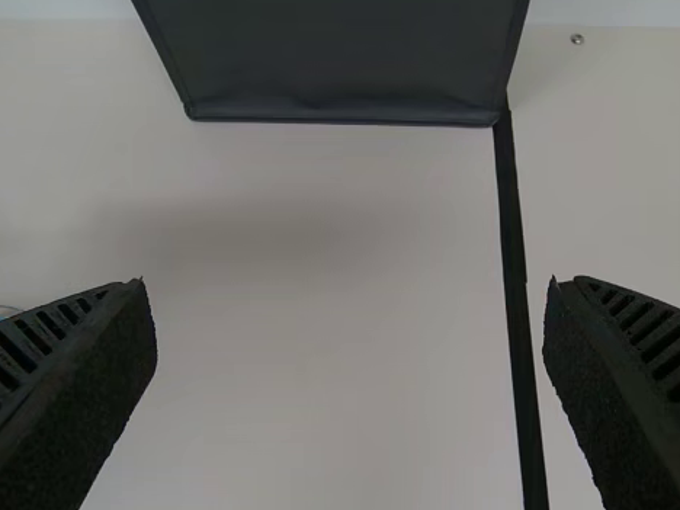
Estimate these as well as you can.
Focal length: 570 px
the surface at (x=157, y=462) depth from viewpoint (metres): 0.421
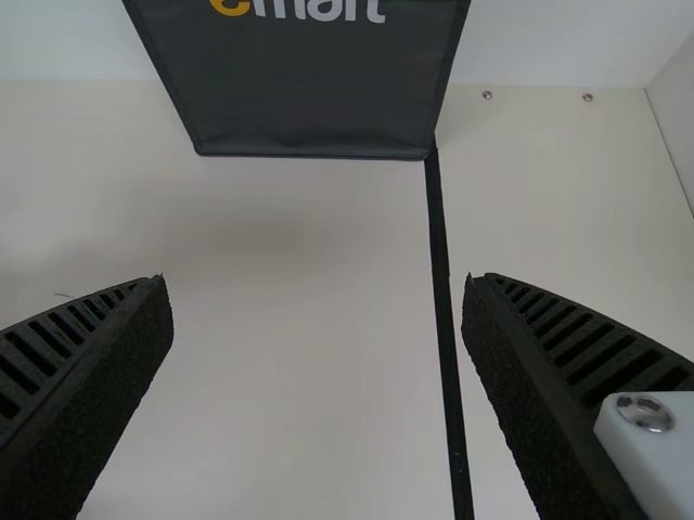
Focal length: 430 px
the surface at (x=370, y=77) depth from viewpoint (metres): 0.434
